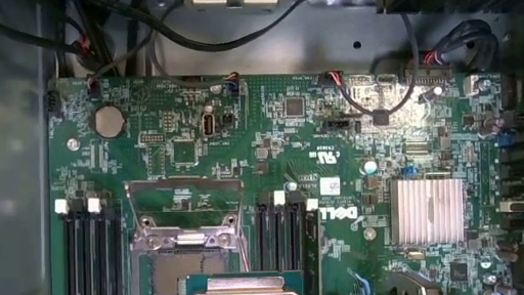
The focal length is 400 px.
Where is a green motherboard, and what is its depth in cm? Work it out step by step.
Location: (267, 159)
Edge pixels: (51, 221), (499, 221)
Size in the image = 499 - 51 = 448 px
True size ≈ 30.5 cm
Depth = focal length × true size / size in the image = 400 × 30.5 / 448 = 27.2 cm
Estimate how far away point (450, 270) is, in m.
0.27
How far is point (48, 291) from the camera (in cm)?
26.4
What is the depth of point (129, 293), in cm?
26.7
